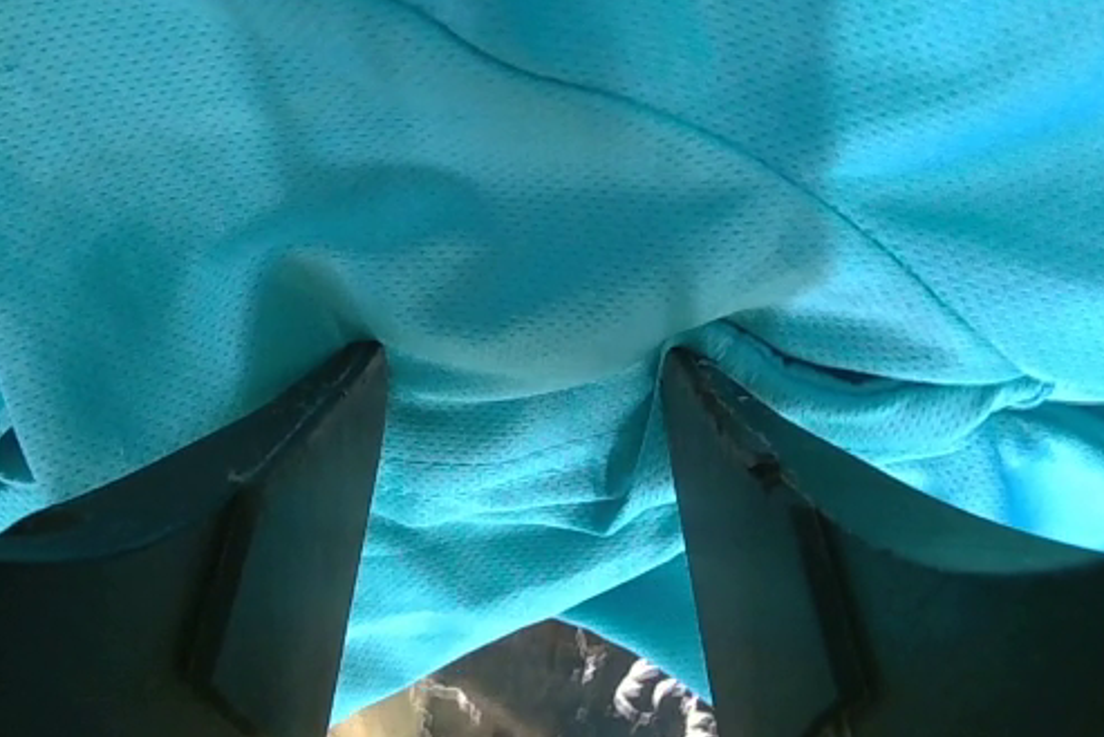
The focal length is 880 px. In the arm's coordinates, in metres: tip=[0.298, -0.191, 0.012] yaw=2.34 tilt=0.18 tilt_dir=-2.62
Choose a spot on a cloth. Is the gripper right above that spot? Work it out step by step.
Cloth: pixel (536, 48)
Going straight down, the gripper lands at: (520, 360)
Error right in the picture ≈ 0.002 m
Error up in the picture ≈ 0.059 m
Picture right, in the arm's axes = (cos(yaw), sin(yaw)) = (cos(2.34), sin(2.34)) = (-0.696, 0.718)
Picture up, in the arm's axes = (-sin(yaw), cos(yaw)) = (-0.718, -0.696)
Move = error right × picture right + error up × picture up = 0.002 × (-0.696, 0.718) + 0.059 × (-0.718, -0.696) = (-0.044, -0.040) m
New position = tip + move = (0.298, -0.191) + (-0.044, -0.040) = (0.254, -0.231) m
Length of the move = √((-0.044)² + (-0.040)²) = 0.059 m
Lined up (within 0.02 m)? 0.059 ≥ 0.02, so no
